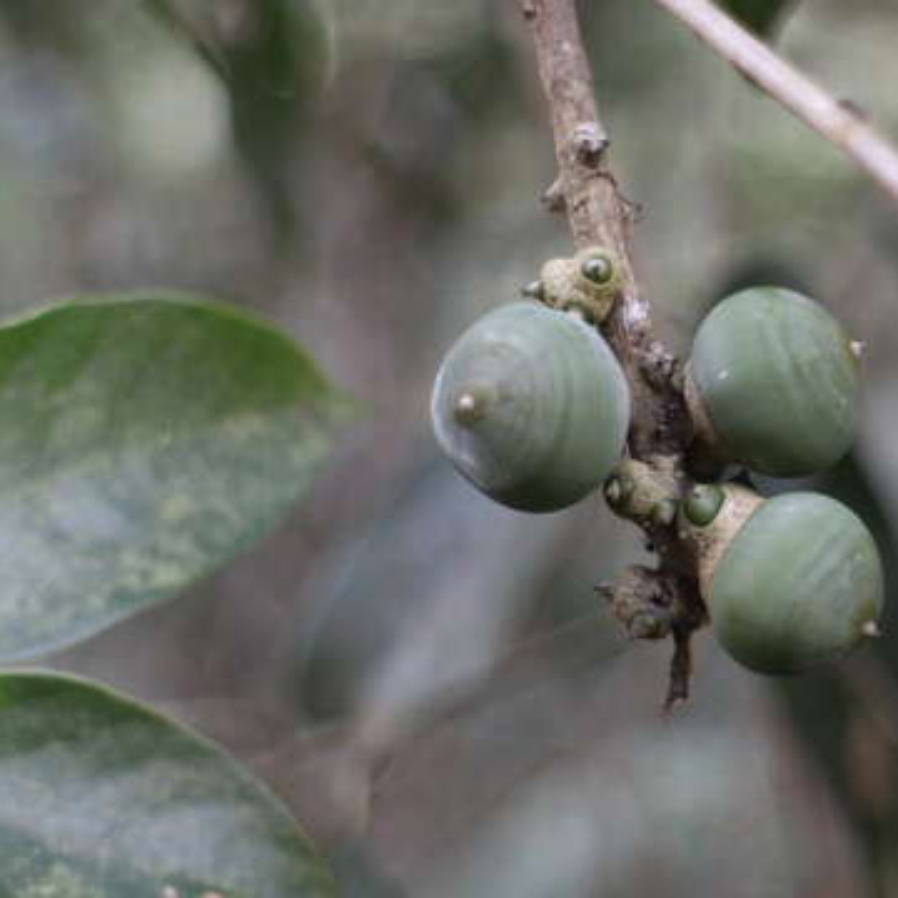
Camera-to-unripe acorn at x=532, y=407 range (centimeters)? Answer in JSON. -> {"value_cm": 19.0}
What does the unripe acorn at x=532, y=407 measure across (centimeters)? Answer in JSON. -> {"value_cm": 1.7}
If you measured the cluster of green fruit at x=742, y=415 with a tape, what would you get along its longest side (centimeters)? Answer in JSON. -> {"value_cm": 4.2}
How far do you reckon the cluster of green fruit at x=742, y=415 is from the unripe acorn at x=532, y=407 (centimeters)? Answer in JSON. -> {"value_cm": 2.2}
